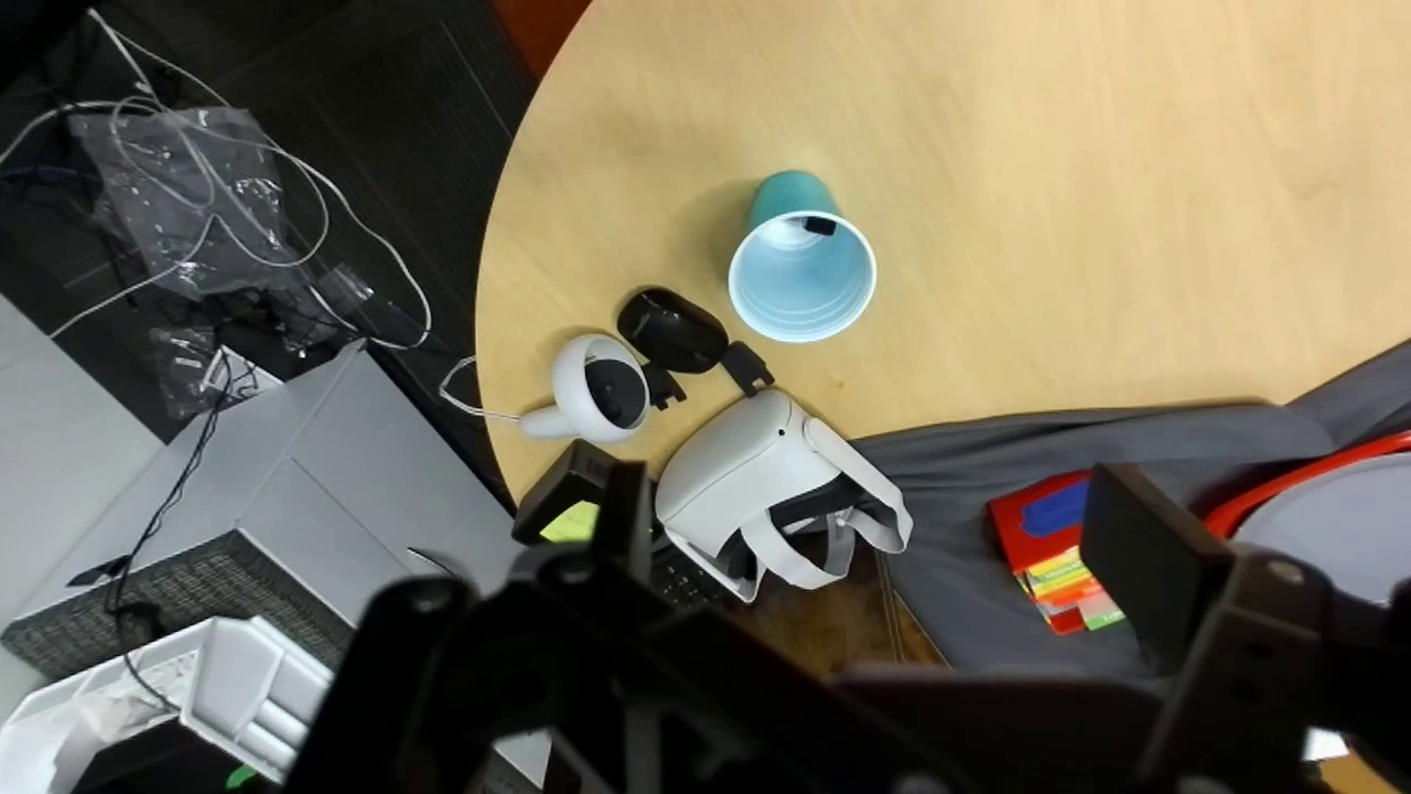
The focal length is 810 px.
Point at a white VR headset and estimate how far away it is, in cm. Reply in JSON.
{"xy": [766, 472], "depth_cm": 65.5}
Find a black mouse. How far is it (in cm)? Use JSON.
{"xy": [674, 332], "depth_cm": 63.7}
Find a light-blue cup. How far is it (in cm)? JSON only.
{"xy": [806, 263], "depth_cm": 59.3}
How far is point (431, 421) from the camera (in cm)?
156.7
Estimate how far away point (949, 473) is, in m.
0.75
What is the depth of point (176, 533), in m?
1.14
